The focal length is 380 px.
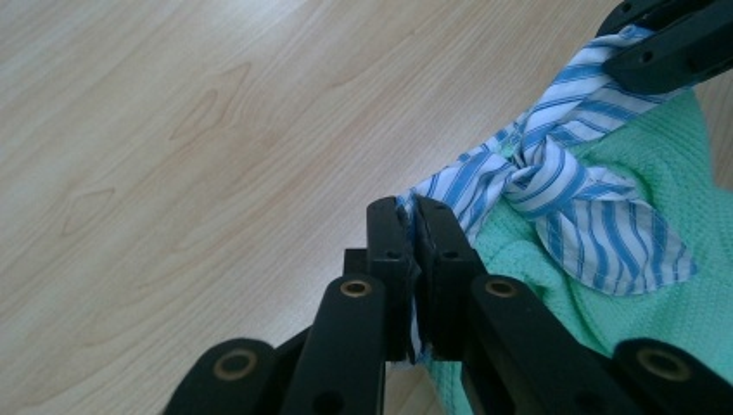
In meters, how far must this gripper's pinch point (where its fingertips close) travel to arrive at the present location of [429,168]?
0.082

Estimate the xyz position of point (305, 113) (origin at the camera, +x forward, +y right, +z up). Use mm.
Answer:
(202, -33, 51)

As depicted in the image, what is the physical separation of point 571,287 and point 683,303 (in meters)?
0.048

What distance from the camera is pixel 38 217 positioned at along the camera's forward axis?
0.186 metres

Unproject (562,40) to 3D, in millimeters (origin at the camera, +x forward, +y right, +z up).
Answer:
(213, 112, 96)

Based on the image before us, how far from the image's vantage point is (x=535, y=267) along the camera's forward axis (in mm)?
160

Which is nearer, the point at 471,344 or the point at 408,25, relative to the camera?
the point at 471,344

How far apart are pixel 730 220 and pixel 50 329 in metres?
0.309

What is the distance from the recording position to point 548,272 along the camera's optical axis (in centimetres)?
16.2

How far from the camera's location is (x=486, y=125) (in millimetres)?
195

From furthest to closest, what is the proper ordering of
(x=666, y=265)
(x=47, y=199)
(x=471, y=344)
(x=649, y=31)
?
(x=47, y=199) > (x=666, y=265) > (x=649, y=31) > (x=471, y=344)

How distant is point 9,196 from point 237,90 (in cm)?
12.7

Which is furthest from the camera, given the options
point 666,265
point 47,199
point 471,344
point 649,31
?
point 47,199

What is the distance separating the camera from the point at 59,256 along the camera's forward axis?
0.179 metres

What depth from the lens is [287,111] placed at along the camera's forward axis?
20.3 centimetres

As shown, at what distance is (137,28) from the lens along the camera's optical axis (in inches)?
8.96

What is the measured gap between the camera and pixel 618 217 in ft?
0.519

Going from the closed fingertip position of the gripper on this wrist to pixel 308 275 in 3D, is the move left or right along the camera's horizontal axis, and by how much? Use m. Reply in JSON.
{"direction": "left", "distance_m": 0.036}

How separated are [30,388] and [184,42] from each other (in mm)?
190

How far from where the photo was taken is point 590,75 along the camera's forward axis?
130 mm

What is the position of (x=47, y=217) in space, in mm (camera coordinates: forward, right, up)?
(186, -160, -5)

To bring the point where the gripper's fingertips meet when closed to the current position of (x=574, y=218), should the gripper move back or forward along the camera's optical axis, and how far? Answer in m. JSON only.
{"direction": "forward", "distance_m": 0.041}

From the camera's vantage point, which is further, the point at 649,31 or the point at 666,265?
the point at 666,265

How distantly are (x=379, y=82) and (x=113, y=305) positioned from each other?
17.2 centimetres

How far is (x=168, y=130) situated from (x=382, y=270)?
0.175 metres

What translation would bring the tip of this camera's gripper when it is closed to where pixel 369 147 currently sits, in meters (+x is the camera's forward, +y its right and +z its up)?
(0.080, -0.008, 0.038)

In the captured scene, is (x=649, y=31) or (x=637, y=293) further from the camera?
(x=637, y=293)
